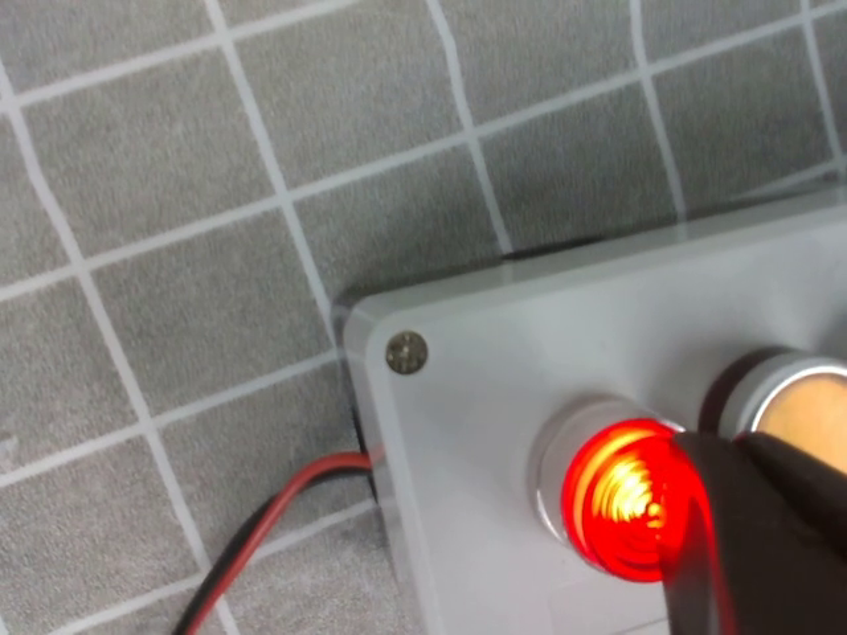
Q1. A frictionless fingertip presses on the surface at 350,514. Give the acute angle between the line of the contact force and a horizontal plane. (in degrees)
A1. 90

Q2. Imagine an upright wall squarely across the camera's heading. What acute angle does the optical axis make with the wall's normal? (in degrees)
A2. 78

